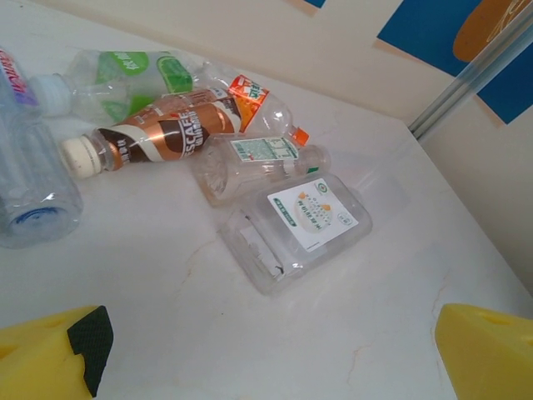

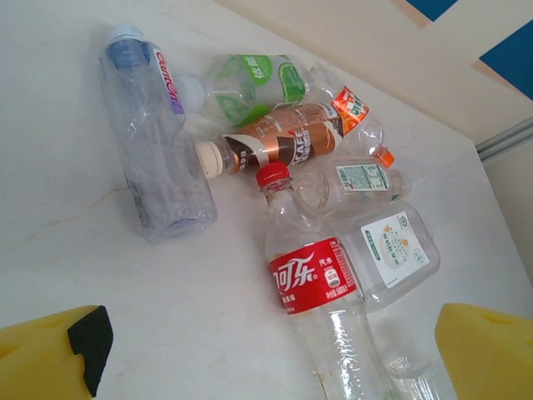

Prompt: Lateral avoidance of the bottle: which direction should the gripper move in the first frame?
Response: right

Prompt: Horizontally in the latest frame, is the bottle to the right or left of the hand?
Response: left

